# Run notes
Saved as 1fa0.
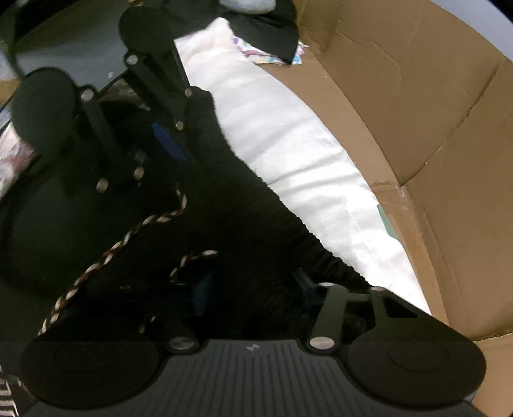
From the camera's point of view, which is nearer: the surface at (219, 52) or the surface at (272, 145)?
the surface at (272, 145)
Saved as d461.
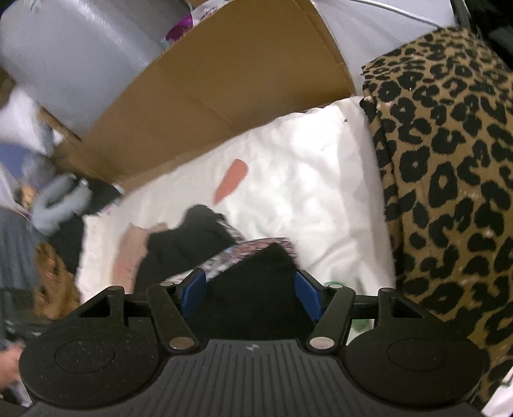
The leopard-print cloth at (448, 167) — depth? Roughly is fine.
11 centimeters
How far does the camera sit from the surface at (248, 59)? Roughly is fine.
28 centimeters
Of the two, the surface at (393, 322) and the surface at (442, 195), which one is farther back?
the surface at (442, 195)
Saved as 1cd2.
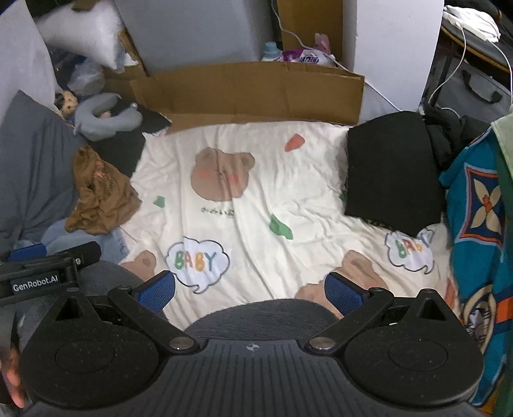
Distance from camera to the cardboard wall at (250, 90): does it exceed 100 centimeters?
no
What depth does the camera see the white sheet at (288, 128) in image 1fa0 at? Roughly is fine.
24 centimeters
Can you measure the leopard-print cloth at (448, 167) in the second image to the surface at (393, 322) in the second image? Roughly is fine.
12 centimeters
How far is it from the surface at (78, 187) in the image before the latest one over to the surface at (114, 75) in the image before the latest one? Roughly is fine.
47 centimeters
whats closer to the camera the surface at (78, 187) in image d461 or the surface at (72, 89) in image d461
the surface at (72, 89) in image d461
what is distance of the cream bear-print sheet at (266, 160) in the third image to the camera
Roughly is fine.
69 centimeters
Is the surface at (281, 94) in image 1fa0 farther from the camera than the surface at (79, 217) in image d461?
no
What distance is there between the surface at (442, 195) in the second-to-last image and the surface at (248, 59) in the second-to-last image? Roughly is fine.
30 centimeters
